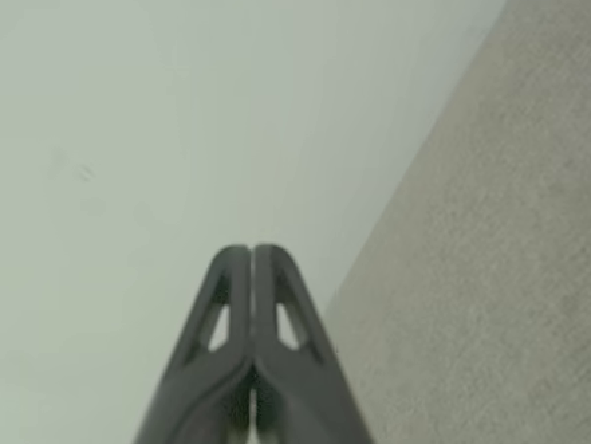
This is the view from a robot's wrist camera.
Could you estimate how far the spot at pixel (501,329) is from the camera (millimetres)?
278 millimetres
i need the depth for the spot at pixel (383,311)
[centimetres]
41.7 centimetres
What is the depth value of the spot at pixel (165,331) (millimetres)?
810 millimetres
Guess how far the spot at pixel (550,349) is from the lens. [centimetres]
24.6 centimetres
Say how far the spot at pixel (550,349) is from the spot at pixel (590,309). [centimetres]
2.4 centimetres
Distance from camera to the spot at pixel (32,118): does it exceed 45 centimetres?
yep
